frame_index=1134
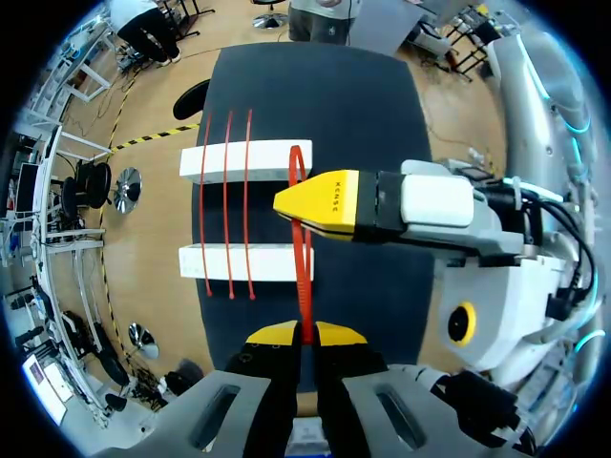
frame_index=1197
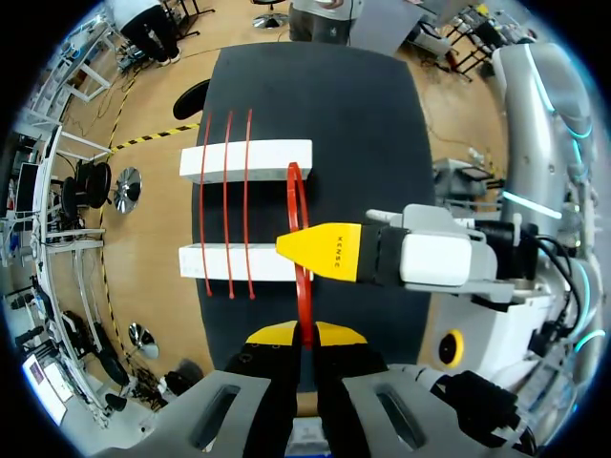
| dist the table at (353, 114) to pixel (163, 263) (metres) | 1.470 |
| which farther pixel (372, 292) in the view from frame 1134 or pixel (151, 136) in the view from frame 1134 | pixel (151, 136) in the view from frame 1134 |
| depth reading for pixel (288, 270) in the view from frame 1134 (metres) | 0.380 |
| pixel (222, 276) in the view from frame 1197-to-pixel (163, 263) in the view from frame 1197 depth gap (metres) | 0.809 |
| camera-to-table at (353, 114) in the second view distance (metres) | 0.489 |
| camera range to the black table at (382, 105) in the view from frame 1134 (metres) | 0.496 |
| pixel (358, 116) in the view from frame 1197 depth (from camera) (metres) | 0.490 |
